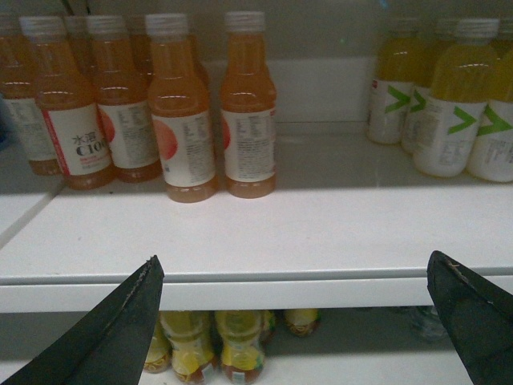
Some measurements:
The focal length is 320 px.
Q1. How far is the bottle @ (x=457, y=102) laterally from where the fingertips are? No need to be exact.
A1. 9 inches right

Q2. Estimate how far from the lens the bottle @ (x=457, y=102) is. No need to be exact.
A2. 15 inches

